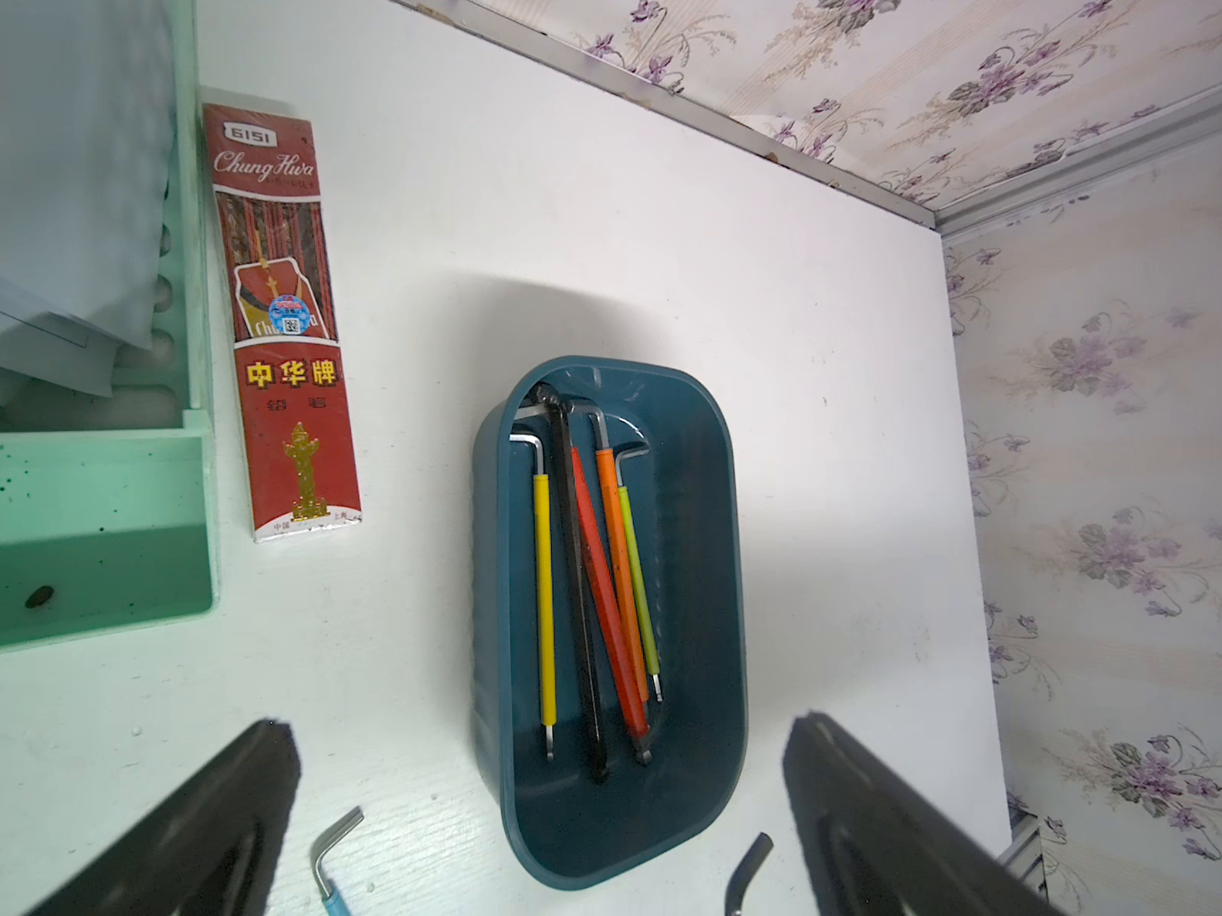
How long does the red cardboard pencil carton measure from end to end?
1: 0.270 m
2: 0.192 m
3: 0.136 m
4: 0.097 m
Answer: 2
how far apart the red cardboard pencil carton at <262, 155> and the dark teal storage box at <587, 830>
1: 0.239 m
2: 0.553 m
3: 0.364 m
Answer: 3
